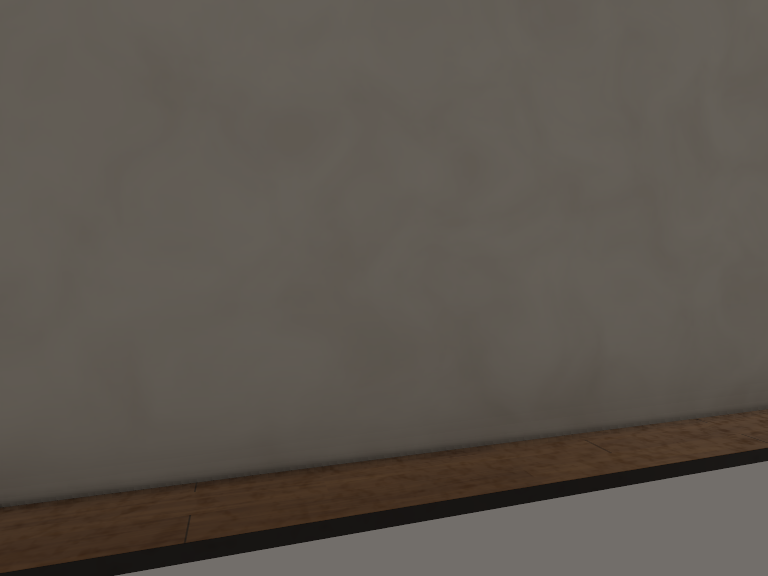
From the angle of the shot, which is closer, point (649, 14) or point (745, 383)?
point (649, 14)

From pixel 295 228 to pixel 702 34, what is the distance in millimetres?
1872

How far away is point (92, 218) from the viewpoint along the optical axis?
1.285m

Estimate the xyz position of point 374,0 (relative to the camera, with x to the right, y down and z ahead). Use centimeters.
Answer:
(-3.1, -93.0, 149.6)

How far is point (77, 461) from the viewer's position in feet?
4.265

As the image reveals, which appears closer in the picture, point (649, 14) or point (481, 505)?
point (481, 505)

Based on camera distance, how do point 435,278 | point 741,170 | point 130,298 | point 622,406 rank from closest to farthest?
point 130,298
point 435,278
point 622,406
point 741,170

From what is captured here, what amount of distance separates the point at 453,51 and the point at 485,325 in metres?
0.959

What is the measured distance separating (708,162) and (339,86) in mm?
1592

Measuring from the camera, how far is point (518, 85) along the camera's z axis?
5.469 feet

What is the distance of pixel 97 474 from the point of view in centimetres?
131.6

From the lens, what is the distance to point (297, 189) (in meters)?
1.449

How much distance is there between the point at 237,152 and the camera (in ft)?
4.564

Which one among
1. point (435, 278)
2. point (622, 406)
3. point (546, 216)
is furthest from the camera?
point (622, 406)

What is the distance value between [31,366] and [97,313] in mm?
213

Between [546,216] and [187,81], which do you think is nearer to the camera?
[187,81]

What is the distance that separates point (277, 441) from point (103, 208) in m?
0.855

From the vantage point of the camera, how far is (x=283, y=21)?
141.4 cm

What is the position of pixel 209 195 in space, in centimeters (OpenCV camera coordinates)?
(-51.8, -27.5, 137.3)

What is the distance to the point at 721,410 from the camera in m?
2.040

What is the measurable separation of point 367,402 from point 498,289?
2.027 ft

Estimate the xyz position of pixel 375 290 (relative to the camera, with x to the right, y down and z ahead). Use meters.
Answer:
(-0.028, 0.008, 1.540)

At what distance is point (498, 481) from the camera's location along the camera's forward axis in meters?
1.409
